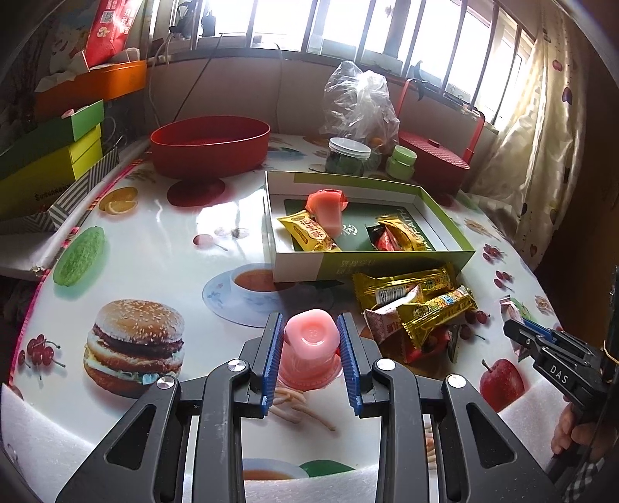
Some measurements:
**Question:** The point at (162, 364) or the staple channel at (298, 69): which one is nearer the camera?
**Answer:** No staple channel in view, so I can't say.

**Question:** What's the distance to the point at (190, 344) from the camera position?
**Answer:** It's about 15.2 cm away.

